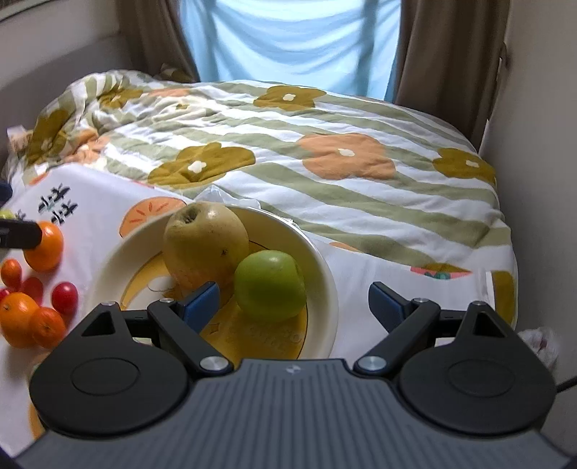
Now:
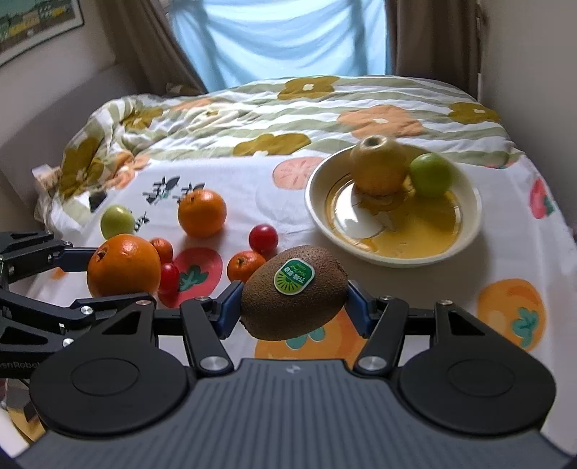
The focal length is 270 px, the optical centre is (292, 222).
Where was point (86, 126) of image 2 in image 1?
[61, 97]
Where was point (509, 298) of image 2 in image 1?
out of view
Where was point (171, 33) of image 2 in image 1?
[175, 13]
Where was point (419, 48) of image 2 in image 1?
[427, 78]
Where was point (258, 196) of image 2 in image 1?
[99, 238]
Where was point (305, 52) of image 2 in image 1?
[304, 59]
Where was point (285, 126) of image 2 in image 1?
[238, 138]
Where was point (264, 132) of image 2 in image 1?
[216, 140]
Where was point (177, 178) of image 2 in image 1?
[68, 189]
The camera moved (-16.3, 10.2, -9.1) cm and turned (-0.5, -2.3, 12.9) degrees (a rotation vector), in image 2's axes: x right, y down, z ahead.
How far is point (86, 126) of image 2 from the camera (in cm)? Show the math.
Same point in image 1: (61, 97)
Lens distortion: too large to triangulate
Depth ~ 85.1 cm
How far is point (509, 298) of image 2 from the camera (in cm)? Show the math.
Same point in image 1: out of view, so can't triangulate
Depth ~ 19.2 cm
